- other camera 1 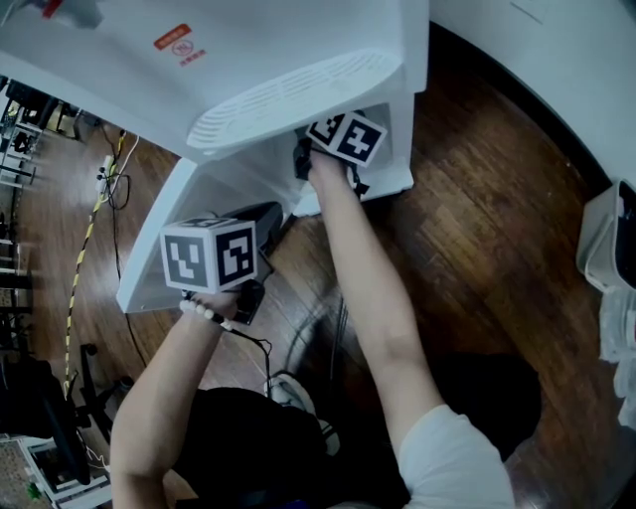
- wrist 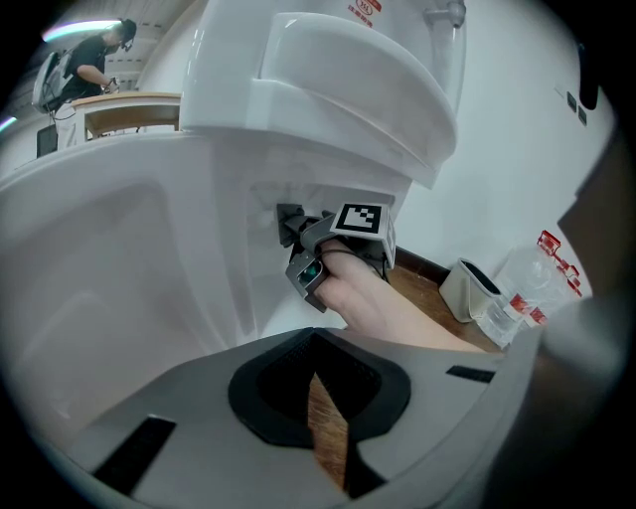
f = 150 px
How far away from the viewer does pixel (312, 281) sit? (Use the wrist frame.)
~18.6 centimetres
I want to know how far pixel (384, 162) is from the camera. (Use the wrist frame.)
~10.0 centimetres
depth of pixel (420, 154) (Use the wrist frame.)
~11.5 centimetres
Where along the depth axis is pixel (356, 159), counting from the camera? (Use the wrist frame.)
~12.8 centimetres
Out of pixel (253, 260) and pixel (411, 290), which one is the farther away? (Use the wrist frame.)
Pixel (411, 290)
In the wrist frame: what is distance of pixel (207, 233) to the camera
~8.1 centimetres
